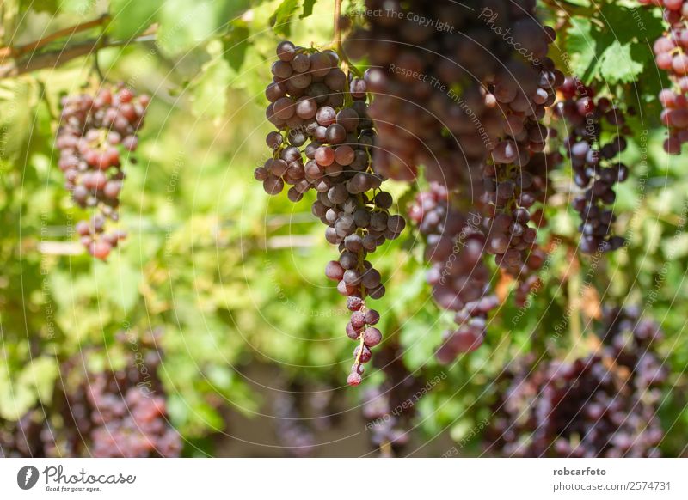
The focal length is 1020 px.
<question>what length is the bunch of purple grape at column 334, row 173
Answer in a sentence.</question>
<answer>Physically, the bunch of purple grape at column 334, row 173 is about 26.0 cm in length.</answer>
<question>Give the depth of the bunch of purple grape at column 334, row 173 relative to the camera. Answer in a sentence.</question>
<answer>The bunch of purple grape at column 334, row 173 is at a depth of 76.6 cm.</answer>
